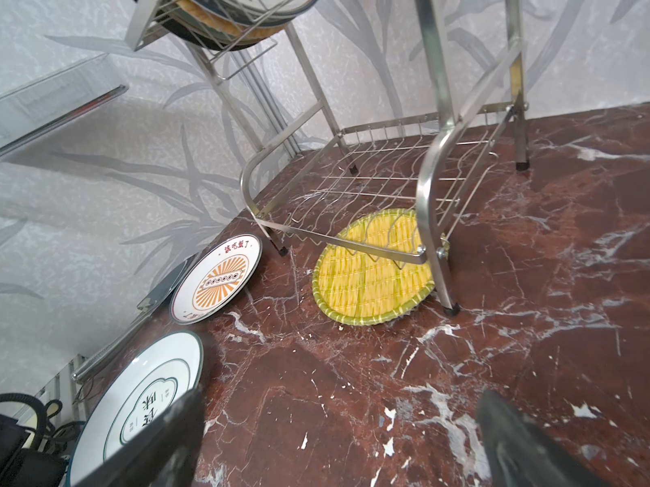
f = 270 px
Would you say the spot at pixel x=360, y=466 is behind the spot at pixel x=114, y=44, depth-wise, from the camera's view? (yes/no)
No.

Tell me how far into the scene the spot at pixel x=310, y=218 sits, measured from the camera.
The spot at pixel x=310, y=218 has a depth from the camera of 54.5 cm.

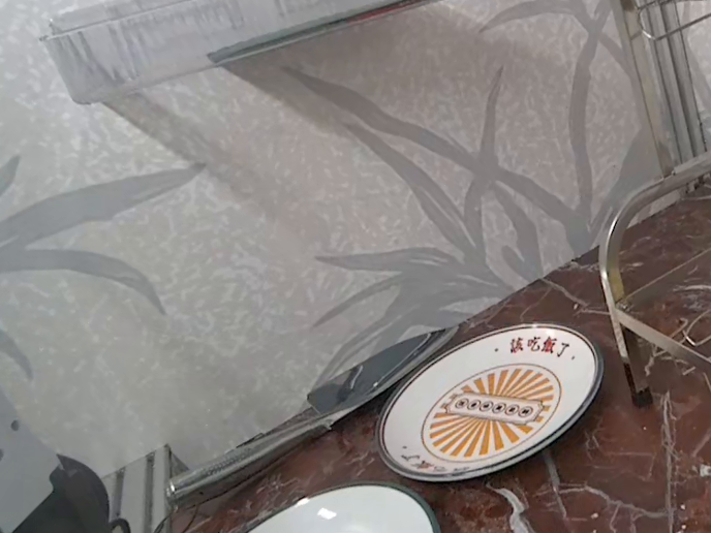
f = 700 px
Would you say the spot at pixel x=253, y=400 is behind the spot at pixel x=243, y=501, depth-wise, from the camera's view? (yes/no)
Yes.

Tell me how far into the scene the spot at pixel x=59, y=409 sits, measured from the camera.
The spot at pixel x=59, y=409 has a depth from the camera of 80.4 cm.

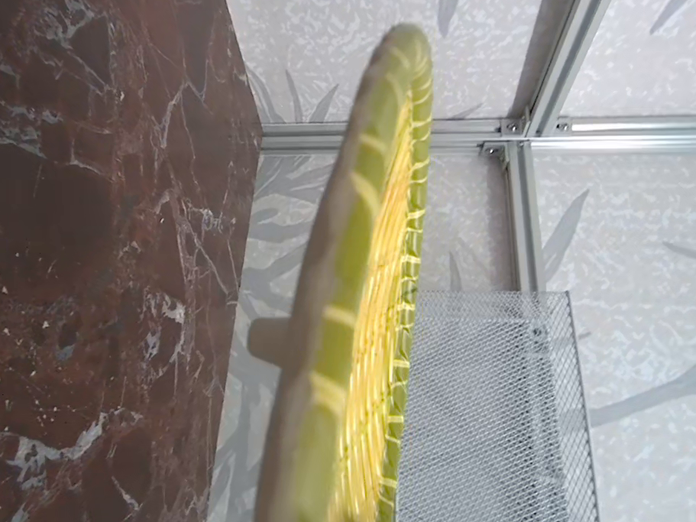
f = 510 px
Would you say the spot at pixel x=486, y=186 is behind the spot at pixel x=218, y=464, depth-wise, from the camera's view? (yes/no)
Yes.

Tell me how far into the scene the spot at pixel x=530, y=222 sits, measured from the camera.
The spot at pixel x=530, y=222 has a depth from the camera of 70.8 cm.

